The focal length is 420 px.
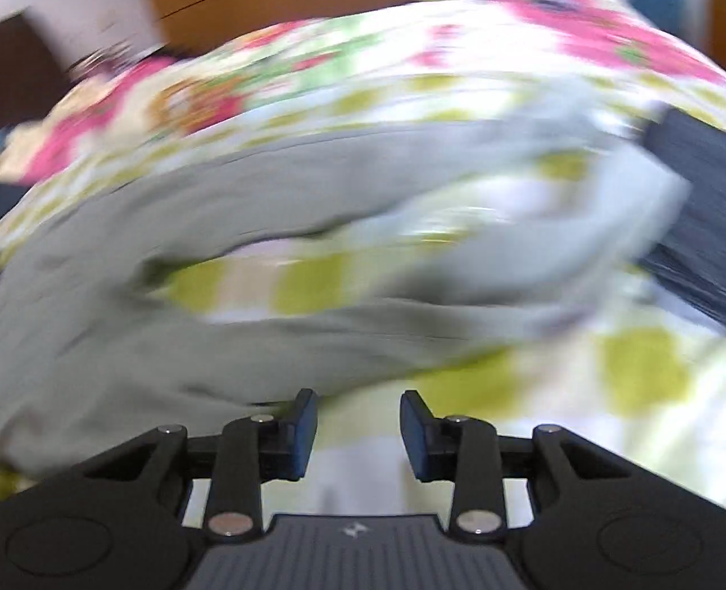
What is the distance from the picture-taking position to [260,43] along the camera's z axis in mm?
979

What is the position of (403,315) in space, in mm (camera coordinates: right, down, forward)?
(24, 13, 252)

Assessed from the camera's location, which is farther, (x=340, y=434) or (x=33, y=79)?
(x=33, y=79)

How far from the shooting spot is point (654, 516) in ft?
0.156

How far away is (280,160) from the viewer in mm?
443

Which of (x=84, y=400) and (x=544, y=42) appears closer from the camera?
(x=84, y=400)

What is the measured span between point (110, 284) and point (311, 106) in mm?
402

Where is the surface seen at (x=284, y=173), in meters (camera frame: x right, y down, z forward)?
(-0.082, -0.127, 0.426)

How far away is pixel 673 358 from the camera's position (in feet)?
0.658

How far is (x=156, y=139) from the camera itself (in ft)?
2.444

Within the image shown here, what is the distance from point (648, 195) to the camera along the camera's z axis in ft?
0.748

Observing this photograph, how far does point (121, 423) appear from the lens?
0.227m

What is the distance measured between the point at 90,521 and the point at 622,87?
653 millimetres

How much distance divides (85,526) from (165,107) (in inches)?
37.87

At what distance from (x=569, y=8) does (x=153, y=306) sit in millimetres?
1173

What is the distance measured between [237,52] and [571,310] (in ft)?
3.652

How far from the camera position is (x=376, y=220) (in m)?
0.356

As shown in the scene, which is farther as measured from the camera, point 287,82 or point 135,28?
point 135,28

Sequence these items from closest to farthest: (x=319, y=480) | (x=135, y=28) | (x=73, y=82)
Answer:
(x=319, y=480), (x=73, y=82), (x=135, y=28)

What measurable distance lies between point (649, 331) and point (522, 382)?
3.86 inches

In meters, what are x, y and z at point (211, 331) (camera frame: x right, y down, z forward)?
(-0.109, 0.027, 0.290)

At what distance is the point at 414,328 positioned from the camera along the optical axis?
9.75 inches

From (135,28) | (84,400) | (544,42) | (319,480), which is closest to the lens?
(319,480)
